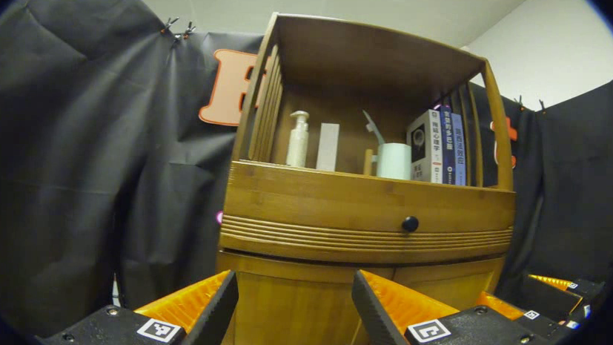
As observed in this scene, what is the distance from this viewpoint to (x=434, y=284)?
311 millimetres

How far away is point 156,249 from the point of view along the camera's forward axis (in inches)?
21.73

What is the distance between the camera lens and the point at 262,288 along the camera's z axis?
0.31 meters

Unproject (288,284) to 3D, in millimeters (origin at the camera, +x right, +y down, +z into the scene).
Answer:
(-24, 185, 309)

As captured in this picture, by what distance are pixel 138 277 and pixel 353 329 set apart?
0.58 meters

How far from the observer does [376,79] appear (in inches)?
25.68

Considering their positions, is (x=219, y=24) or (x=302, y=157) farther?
(x=219, y=24)

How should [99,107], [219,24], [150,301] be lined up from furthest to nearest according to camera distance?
[219,24] → [150,301] → [99,107]

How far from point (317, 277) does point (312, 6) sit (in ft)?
6.33

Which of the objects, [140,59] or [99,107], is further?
[140,59]

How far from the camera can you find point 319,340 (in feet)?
0.99

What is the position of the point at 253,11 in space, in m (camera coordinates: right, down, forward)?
(-0.416, -1.456, 1.449)

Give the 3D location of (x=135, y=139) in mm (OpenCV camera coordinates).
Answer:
(-479, -101, 533)

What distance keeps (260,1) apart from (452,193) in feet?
6.35

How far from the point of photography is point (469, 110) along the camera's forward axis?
0.56 metres

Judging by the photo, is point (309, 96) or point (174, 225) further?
point (309, 96)

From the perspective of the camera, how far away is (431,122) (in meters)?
0.55

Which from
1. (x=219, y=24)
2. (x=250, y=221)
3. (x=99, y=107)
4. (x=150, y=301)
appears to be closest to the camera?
(x=250, y=221)

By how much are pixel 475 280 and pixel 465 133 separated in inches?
16.39

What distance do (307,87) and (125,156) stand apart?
608 millimetres

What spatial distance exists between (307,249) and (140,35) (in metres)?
0.84

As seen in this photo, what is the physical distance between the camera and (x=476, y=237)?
313 millimetres

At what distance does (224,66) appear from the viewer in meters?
0.76
